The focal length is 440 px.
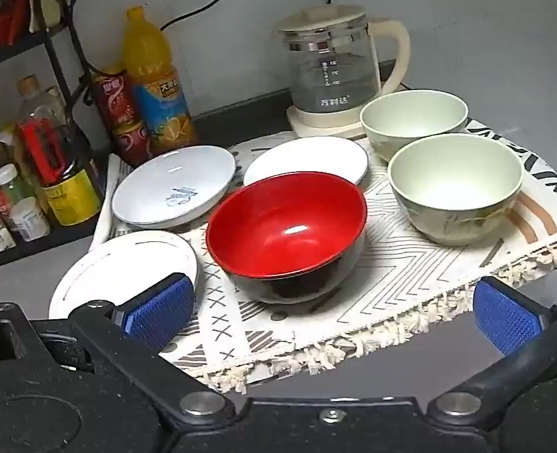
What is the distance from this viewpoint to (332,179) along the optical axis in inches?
18.38

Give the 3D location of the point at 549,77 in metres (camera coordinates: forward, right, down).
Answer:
(0.938, 0.707, -0.381)

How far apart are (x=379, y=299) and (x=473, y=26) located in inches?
28.27

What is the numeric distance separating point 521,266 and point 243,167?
1.435 feet

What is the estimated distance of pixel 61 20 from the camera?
0.597 meters

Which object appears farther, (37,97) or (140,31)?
(140,31)

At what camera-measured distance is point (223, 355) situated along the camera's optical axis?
16.31 inches

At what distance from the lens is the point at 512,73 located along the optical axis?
2.972ft

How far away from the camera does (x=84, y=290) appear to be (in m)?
0.512

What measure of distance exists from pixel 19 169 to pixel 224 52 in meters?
0.415

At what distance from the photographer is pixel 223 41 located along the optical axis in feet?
2.397

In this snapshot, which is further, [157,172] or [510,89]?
[510,89]

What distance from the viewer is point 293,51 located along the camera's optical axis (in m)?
0.625

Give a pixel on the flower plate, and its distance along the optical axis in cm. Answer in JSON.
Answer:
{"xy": [127, 273], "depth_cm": 52.8}

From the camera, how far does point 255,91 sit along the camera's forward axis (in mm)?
798

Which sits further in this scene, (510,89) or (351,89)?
(510,89)

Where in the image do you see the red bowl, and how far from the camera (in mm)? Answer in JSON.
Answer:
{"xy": [287, 232], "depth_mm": 499}

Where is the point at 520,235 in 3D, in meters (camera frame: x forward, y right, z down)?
(0.435, 0.268, 0.015)

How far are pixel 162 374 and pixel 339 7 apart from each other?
2.212 ft
